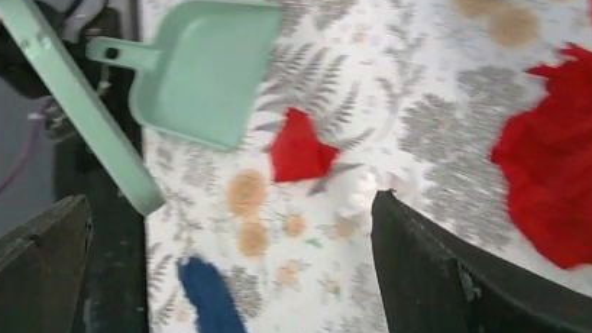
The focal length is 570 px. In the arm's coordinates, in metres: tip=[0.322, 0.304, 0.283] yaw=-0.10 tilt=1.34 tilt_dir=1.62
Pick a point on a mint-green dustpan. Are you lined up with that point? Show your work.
Mint-green dustpan: at (201, 68)
Where the gripper would land if it went straight down: (473, 315)
Offset right in the image: about -0.217 m
Offset up in the image: about 0.250 m
Image right, in the arm's axes = (cos(yaw), sin(yaw)) = (cos(-0.10), sin(-0.10)) = (0.995, -0.100)
Image up, in the arm's axes = (-sin(yaw), cos(yaw)) = (0.100, 0.995)
Move = offset right * image right + offset up * image up = -0.217 * (0.995, -0.100) + 0.250 * (0.100, 0.995) = (-0.191, 0.270) m
Target = tip + move = (0.322, 0.304) + (-0.191, 0.270) = (0.131, 0.574) m
Distance to move = sqrt((-0.191)^2 + 0.270^2) = 0.331 m
Lined up (within 0.02 m)? 0.331 >= 0.02, so no
